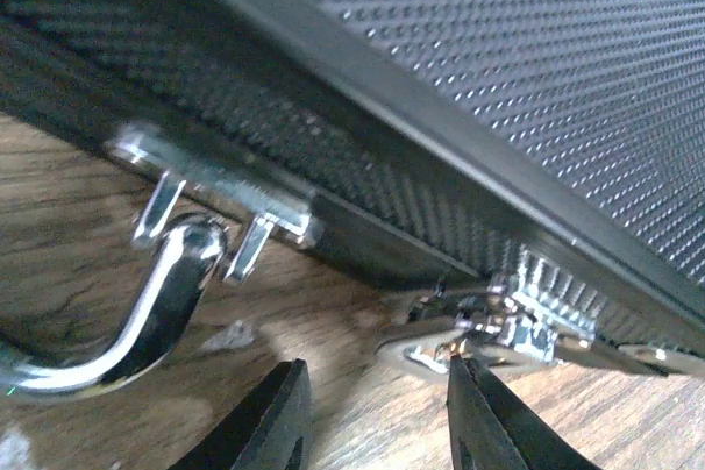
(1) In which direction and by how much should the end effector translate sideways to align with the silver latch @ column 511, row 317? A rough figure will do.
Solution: That's 2 cm to the right.
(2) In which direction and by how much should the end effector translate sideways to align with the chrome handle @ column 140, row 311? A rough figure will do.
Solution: From here, 4 cm to the left.
